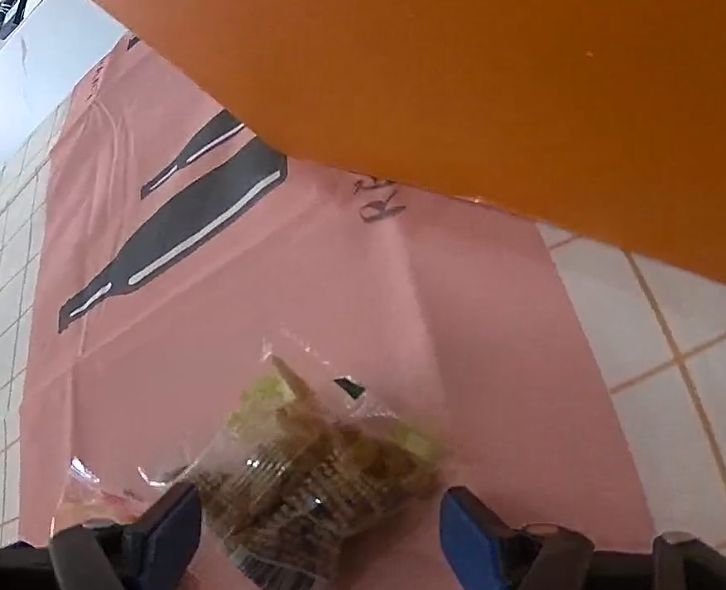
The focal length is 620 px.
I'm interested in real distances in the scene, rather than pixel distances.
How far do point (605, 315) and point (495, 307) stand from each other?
33 mm

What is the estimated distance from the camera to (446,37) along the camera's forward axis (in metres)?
0.120

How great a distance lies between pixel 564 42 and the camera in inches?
4.00

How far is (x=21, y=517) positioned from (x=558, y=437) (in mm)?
268

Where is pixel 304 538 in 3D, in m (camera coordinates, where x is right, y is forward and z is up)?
(-0.013, 0.133, -0.055)

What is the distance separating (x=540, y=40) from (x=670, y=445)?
0.098m

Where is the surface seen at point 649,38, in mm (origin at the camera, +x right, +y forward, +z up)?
(47, 88, 43)

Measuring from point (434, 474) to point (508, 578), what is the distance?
75 mm

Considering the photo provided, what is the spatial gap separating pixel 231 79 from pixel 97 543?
0.556 feet

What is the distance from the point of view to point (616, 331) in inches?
6.11

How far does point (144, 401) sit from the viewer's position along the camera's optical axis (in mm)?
249

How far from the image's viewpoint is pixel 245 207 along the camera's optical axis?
0.862 feet

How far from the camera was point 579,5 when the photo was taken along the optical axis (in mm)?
91

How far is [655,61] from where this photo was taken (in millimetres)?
93

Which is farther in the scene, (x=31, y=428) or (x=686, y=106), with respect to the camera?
(x=31, y=428)

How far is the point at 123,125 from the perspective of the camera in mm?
383

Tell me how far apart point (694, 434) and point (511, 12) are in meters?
0.104

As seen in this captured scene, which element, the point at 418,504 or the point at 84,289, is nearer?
the point at 418,504

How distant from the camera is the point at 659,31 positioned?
0.085 metres

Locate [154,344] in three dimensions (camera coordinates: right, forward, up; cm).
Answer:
(-9.1, 26.0, -2.1)

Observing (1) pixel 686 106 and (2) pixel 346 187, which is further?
(2) pixel 346 187

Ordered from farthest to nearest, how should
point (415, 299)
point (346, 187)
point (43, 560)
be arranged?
point (346, 187) → point (415, 299) → point (43, 560)

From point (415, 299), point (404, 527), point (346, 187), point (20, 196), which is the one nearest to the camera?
point (404, 527)
